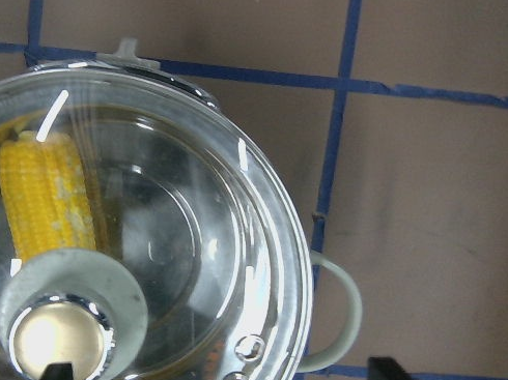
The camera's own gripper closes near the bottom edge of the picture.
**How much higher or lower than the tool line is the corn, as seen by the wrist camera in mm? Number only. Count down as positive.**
-61

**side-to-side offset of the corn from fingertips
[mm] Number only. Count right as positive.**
-96

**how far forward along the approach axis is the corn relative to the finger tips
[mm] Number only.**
130

